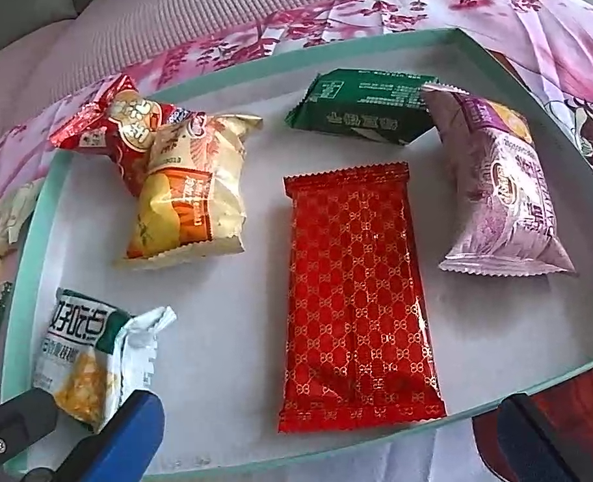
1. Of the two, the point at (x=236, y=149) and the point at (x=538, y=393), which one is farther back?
the point at (x=236, y=149)
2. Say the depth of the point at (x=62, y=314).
16.0 cm
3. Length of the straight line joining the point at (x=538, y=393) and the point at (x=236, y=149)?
18.2 cm
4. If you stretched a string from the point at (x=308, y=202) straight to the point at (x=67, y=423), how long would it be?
15.8 cm
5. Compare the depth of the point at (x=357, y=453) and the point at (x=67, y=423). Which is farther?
the point at (x=67, y=423)
